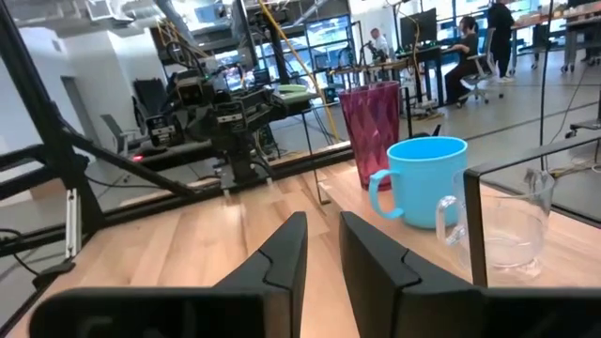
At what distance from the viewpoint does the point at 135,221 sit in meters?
0.710

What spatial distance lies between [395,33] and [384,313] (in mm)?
4534

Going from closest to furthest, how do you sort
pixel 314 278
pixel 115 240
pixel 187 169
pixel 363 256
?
pixel 363 256
pixel 314 278
pixel 115 240
pixel 187 169

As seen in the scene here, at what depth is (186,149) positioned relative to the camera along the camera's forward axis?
1.099m

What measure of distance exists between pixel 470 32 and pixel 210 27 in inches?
136.39

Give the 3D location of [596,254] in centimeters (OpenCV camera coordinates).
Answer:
(28.7, 8.1, 29.1)

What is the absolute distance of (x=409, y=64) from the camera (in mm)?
4134

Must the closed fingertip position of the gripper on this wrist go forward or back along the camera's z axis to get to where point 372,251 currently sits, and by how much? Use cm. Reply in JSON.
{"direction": "back", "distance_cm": 3.2}

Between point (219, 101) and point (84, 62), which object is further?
point (84, 62)

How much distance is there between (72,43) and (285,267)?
557.4 cm

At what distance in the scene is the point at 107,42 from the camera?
4413 millimetres

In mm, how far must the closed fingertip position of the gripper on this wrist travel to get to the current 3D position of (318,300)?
278

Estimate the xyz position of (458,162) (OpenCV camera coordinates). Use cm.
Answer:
(17.0, -0.8, 32.2)

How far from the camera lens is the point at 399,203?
369 mm

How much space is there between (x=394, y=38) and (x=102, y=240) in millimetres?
4302

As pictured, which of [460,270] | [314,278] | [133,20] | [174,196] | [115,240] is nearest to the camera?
[460,270]

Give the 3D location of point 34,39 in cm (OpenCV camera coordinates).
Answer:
(-347.7, -172.1, 399.3)

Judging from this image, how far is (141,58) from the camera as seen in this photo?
182.93 inches

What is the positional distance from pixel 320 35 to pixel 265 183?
4.025 meters

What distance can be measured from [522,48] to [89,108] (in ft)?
20.608

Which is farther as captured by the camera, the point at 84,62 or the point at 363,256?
the point at 84,62

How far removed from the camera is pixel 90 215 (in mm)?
694

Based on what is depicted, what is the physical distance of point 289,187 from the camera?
2.304ft

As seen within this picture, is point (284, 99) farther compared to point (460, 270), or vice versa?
point (284, 99)

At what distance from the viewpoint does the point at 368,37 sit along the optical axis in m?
4.150

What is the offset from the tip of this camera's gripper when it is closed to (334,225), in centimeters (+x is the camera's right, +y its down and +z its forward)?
(4.9, 7.3, 39.5)

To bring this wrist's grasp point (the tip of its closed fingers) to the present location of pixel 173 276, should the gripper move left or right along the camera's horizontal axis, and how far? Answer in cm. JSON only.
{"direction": "left", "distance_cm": 20.1}
